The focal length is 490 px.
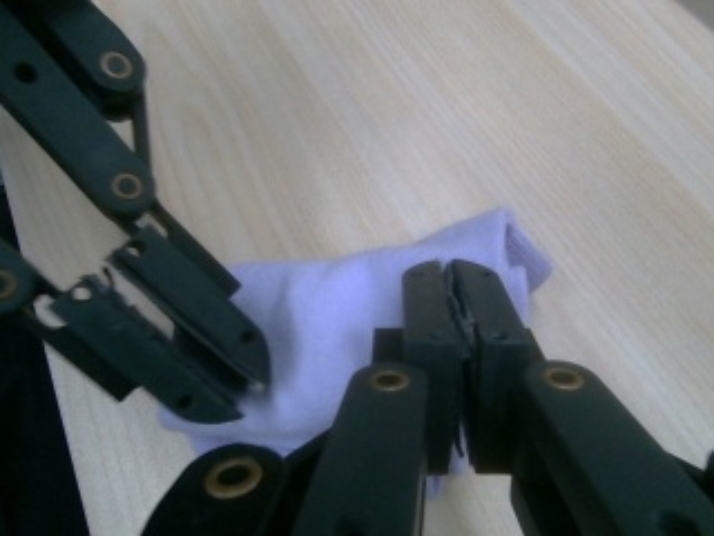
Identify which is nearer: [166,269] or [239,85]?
[166,269]

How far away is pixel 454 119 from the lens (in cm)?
16.2

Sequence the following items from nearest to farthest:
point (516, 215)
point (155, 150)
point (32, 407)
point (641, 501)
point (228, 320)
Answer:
point (641, 501) < point (228, 320) < point (516, 215) < point (155, 150) < point (32, 407)

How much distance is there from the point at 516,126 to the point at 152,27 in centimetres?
14.7

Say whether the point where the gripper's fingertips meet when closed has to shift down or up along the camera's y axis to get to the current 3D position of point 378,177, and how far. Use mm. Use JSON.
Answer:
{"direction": "up", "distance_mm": 36}

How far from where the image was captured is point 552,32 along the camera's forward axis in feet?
0.563

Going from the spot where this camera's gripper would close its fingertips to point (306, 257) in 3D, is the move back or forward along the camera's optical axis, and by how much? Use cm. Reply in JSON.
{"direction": "forward", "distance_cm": 3.8}

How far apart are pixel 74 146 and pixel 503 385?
0.084m

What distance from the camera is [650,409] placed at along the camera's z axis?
0.385 feet

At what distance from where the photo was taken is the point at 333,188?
15.7 cm

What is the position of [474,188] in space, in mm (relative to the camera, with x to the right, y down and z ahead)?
(37, -25, 150)

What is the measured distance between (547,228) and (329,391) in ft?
0.281

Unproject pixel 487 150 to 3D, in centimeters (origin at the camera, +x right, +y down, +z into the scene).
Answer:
(4.3, -3.8, 15.5)

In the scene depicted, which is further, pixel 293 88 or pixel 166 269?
pixel 293 88

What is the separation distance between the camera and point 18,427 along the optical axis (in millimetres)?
234

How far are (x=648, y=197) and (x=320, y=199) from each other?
0.333 feet

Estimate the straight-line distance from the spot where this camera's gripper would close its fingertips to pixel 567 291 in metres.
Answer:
0.046

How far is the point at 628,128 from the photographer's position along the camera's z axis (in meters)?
0.151

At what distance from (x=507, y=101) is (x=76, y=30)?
125 millimetres

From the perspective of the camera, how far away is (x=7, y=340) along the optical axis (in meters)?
0.254

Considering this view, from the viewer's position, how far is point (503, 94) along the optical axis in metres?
0.163

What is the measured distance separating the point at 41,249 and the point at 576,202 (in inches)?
6.66

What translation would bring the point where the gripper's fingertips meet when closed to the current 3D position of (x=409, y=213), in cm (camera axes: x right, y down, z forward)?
(-0.3, -2.3, 3.9)

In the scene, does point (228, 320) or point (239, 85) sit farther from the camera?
point (239, 85)

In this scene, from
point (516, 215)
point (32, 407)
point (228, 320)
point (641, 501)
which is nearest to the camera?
point (641, 501)

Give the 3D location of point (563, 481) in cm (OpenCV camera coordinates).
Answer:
(2.3, 2.3, 5.1)

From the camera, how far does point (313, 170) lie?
0.529 ft
